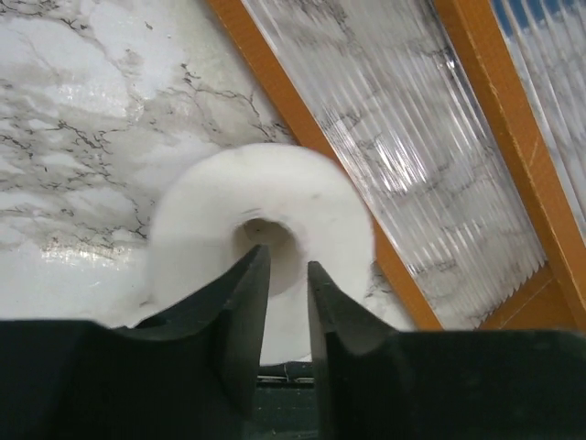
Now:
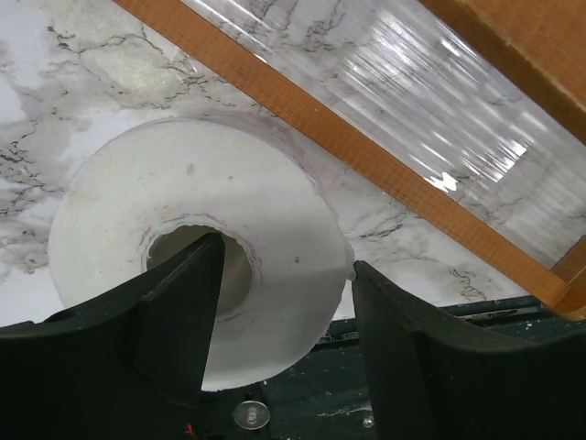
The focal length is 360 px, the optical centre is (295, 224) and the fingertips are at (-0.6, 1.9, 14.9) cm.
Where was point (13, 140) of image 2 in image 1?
[102, 130]
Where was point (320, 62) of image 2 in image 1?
[357, 166]
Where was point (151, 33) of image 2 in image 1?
[257, 99]
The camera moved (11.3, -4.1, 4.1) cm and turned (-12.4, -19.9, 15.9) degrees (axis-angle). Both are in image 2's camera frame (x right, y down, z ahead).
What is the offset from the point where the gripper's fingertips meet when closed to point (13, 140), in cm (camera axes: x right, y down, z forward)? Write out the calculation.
Same point in image 1: (102, 130)
Lens distortion: small
With the camera's turn undone = (102, 130) rotated by (12.4, 19.9, -15.9) degrees = (208, 97)
Disparity in x = 208 - 13 = 195 px
Pixels from centre = 208 - 295 = -87 px
Depth = (focal length · move right - pixels from centre · move ahead) / disparity = (360 · 11.3 - (-87) · 4.1) / 195 = (4068 - (-356.7)) / 195 = 4424.7 / 195 = 22.7 cm
Right of the camera ≈ -18.1 cm
Down from the camera ≈ -5.3 cm
From the fingertips = (right, down, depth) - fingertips = (-18.1, -5.3, 22.7) - (-0.6, 1.9, 14.9) = (-17.5, -7.2, 7.8) cm
Between the fingers? no
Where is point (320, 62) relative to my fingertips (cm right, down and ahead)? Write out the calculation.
Same point in image 1: (357, 166)
Lens distortion: small
With the camera's turn undone = (357, 166) rotated by (12.4, 19.9, -15.9) degrees = (473, 31)
Disparity in x = 473 - 320 = 153 px
Pixels from centre = 473 - 295 = 178 px
Depth = (focal length · move right - pixels from centre · move ahead) / disparity = (360 · 11.3 - 178 · 4.1) / 153 = (4068 - 729.8) / 153 = 3338.2 / 153 = 21.8 cm
Right of the camera = (x - centre x) · depth / focal length = (320 - 295) · 21.8 / 360 = 1.5 cm
Down from the camera = (y - centre y) · depth / focal length = (62 - 224) · 21.8 / 360 = -9.8 cm
From the fingertips = (right, down, depth) - fingertips = (1.5, -9.8, 21.8) - (-0.6, 1.9, 14.9) = (2.1, -11.7, 6.9) cm
Between the fingers? no
